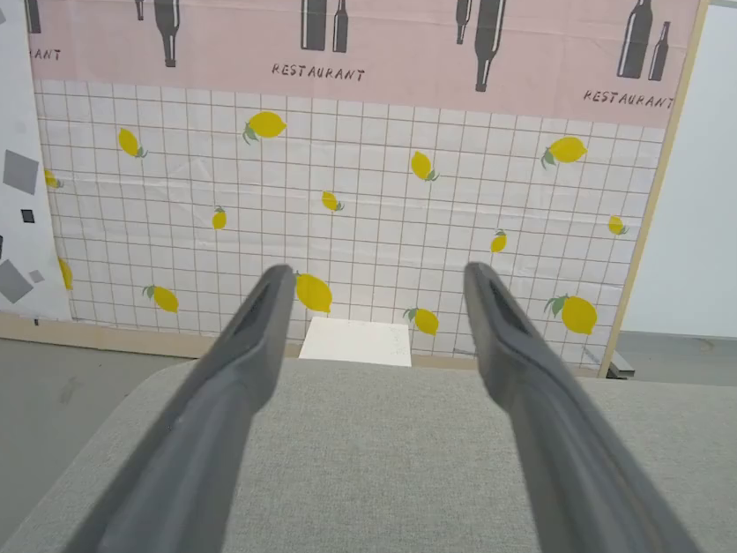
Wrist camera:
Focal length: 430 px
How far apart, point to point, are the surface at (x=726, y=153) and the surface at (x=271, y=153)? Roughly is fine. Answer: That's roughly 41 inches.
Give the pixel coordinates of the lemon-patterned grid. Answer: (x=363, y=211)
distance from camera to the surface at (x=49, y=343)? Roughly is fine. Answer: About 42 inches.
